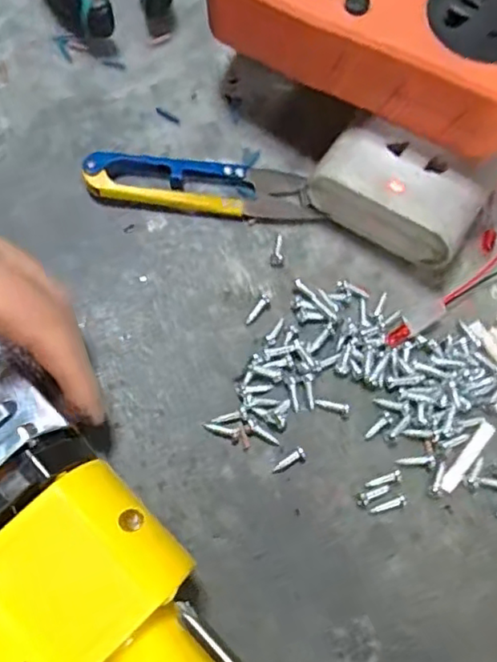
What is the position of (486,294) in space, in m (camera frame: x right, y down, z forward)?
(0.097, -0.014, 0.262)

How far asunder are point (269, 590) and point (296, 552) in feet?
0.056

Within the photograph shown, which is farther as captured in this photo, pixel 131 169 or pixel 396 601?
pixel 131 169

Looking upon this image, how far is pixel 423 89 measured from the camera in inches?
8.84

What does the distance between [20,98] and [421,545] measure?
0.252 metres

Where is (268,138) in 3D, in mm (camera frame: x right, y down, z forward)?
(8, -84, 279)

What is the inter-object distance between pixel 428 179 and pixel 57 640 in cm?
20.7

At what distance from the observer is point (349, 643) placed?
212 mm

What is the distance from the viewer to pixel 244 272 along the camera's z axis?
0.256 metres

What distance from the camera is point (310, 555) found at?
22.1cm

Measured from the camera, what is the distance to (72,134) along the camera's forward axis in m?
0.270

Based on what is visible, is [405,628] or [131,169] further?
[131,169]

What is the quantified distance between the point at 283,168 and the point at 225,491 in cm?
14.1

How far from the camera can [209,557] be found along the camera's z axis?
0.218 meters

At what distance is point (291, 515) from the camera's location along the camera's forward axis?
0.225 metres

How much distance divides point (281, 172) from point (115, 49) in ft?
0.320

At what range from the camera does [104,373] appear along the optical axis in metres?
0.235

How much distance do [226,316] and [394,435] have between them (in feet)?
0.266

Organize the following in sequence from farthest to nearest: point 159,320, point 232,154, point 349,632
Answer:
1. point 232,154
2. point 159,320
3. point 349,632

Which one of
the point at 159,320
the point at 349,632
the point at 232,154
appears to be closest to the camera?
the point at 349,632

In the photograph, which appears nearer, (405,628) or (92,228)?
(405,628)

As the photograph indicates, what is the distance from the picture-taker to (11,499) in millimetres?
170

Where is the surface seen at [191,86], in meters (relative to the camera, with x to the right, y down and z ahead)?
(-0.027, -0.109, 0.283)
